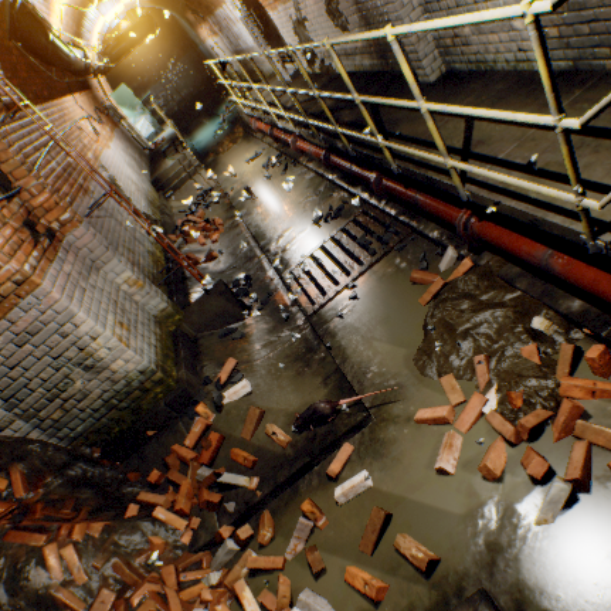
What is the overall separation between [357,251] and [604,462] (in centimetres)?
396

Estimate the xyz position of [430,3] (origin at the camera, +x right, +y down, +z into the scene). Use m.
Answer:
(1.33, -3.11, 5.05)

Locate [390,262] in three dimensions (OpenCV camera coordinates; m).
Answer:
(1.02, -0.47, 5.39)

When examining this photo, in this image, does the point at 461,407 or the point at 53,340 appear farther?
the point at 53,340

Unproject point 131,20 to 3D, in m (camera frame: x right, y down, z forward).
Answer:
(-7.14, -11.65, 21.00)

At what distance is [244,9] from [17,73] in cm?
515

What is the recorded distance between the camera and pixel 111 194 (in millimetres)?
6284

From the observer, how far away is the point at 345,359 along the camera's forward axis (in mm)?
4656

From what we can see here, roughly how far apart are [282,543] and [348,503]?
65cm

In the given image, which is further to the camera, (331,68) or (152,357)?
(331,68)

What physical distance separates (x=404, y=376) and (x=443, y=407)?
63 cm

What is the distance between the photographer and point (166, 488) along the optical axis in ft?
14.9

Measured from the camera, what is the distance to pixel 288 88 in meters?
6.54

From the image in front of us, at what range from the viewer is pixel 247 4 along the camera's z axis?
10300 millimetres

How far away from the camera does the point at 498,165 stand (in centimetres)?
358

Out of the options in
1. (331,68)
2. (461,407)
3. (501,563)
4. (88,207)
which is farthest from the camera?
(331,68)

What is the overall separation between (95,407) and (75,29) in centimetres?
1243

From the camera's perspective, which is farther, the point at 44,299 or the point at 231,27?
the point at 231,27

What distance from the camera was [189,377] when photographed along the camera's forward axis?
4.98 metres

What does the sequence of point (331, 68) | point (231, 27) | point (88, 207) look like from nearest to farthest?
point (88, 207)
point (331, 68)
point (231, 27)

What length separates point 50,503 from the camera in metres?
4.12

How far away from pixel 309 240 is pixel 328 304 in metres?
1.85

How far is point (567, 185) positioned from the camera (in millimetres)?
2929
